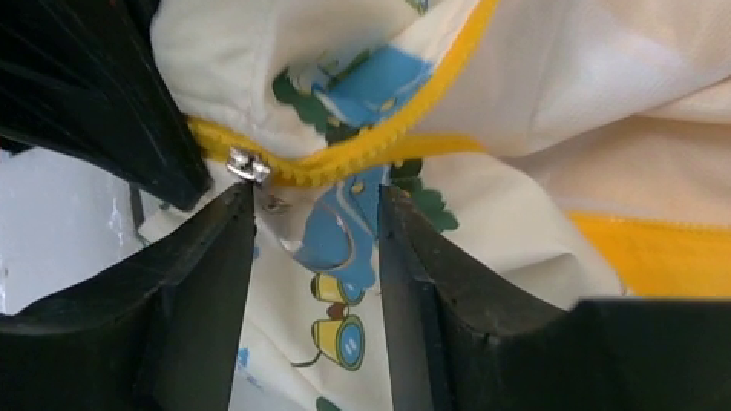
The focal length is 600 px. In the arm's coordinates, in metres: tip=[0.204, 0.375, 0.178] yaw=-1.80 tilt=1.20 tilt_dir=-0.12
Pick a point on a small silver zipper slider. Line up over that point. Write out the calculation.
Small silver zipper slider: pixel (244, 164)
Spot straight below the gripper: (313, 197)
Error right in the picture ≈ -0.013 m
Error up in the picture ≈ 0.005 m
Picture right, in the arm's axes = (cos(yaw), sin(yaw)) = (cos(-1.80), sin(-1.80)) = (-0.227, -0.974)
Picture up, in the arm's axes = (-sin(yaw), cos(yaw)) = (0.974, -0.227)
Move = error right × picture right + error up × picture up = -0.013 × (-0.227, -0.974) + 0.005 × (0.974, -0.227) = (0.008, 0.012) m
Goal = tip + move = (0.204, 0.375) + (0.008, 0.012) = (0.212, 0.387) m
Length of the move = √(0.008² + 0.012²) = 0.014 m
Lined up already (within 0.02 m)? 0.014 < 0.02, so yes
